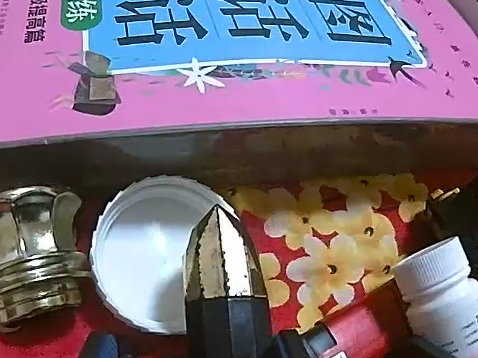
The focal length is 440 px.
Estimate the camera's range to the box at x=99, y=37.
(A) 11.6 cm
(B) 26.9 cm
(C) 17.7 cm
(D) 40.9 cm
(C) 17.7 cm
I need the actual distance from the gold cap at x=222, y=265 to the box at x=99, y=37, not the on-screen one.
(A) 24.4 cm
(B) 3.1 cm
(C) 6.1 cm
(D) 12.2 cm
(D) 12.2 cm
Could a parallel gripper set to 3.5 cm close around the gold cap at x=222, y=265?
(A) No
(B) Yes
(B) Yes
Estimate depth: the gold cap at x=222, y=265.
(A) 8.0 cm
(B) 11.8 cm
(B) 11.8 cm
